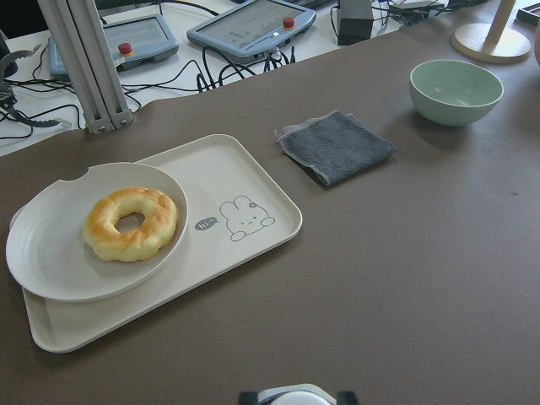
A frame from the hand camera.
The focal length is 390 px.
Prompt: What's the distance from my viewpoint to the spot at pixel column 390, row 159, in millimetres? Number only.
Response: 552

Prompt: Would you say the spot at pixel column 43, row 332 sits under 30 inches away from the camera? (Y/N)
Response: Y

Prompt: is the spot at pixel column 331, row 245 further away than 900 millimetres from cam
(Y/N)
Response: N

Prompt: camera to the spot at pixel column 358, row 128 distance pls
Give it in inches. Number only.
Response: 23

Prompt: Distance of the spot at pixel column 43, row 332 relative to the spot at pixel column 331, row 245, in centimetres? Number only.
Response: 31

